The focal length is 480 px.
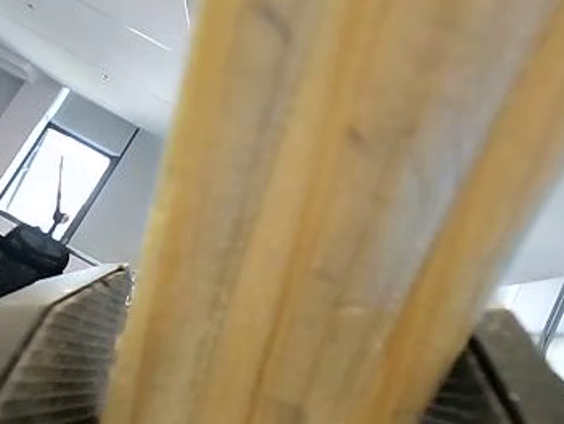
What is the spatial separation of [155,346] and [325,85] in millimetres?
45

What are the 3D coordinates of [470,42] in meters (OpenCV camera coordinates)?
(0.027, -0.024, 0.074)

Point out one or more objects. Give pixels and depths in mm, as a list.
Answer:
- pale wooden leg [397, 167]: 74 mm

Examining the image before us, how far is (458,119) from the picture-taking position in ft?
0.248

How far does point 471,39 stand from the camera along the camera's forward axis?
0.242ft

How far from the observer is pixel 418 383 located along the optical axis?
0.227ft

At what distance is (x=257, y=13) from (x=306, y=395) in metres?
0.055

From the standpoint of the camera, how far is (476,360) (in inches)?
2.63

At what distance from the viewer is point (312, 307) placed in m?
0.064

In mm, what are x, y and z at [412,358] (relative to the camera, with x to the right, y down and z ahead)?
(18, 21, 68)

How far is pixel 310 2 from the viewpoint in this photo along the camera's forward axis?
0.072 m

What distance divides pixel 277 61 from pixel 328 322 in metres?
0.038

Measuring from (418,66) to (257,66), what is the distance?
0.023 m

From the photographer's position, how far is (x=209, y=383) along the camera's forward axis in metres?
0.064

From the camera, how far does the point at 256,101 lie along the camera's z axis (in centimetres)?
7.4
